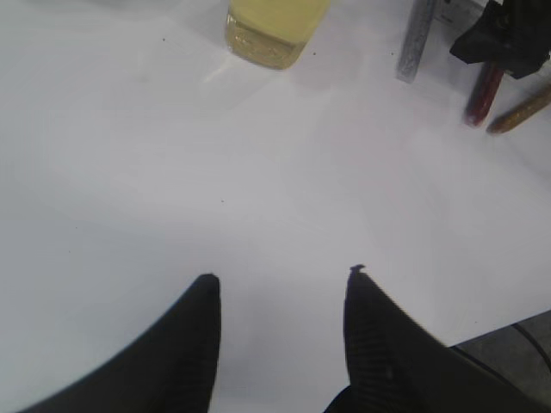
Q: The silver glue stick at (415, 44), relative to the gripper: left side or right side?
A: Right.
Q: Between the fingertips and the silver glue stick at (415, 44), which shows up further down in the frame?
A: The fingertips.
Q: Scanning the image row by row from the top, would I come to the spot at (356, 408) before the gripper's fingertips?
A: No.
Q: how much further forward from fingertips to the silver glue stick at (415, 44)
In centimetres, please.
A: Around 26.4 cm.
